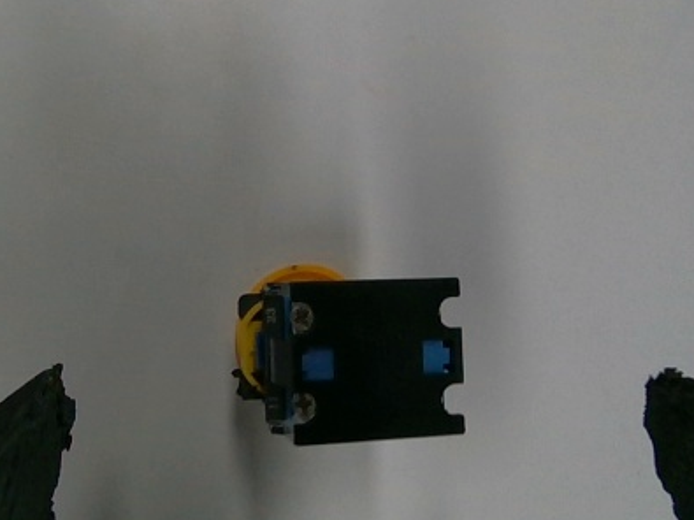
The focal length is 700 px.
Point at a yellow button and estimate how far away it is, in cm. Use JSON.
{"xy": [373, 359], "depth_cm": 12.3}
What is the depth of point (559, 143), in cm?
21.7
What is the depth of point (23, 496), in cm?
8.4
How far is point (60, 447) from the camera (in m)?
0.10
